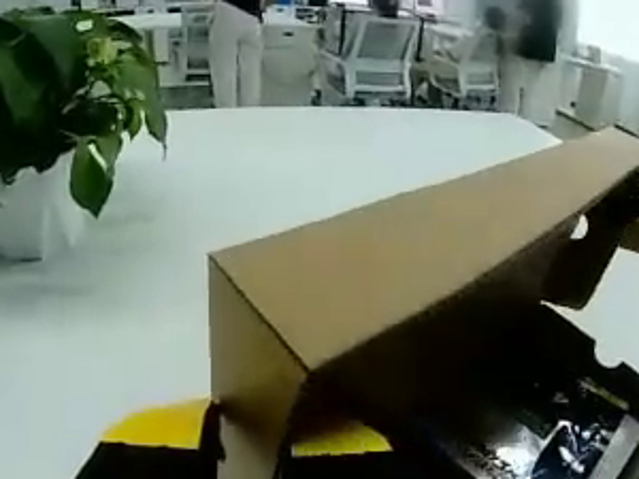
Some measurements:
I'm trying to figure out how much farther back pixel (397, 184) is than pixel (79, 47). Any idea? 371 mm.
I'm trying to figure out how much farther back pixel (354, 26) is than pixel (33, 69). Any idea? 2155 mm.
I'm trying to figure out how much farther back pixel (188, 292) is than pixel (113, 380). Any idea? 110 mm.
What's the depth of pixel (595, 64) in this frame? 3557 mm.
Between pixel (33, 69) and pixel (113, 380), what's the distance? 281 mm.
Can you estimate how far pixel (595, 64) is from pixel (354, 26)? 2786 mm.
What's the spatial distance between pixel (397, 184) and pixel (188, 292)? 404 mm.
